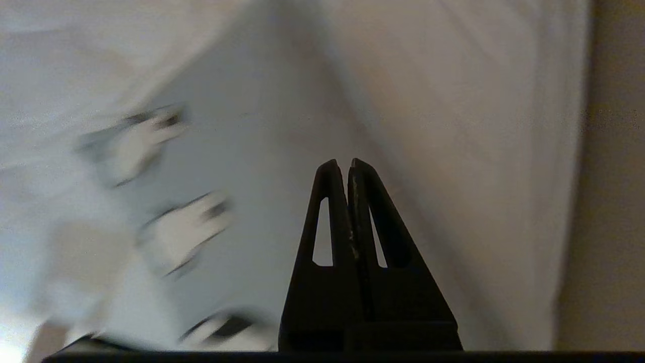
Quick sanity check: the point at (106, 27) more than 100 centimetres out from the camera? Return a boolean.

False

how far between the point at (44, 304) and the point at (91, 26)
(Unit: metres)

Around 0.478 metres.

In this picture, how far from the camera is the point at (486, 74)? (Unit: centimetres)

Looks like 32.4 centimetres.

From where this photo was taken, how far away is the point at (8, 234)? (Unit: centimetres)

The camera is 48.4 centimetres from the point at (8, 234).

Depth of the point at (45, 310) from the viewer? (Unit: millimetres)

The depth is 465 millimetres.

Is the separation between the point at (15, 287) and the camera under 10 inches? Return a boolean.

False

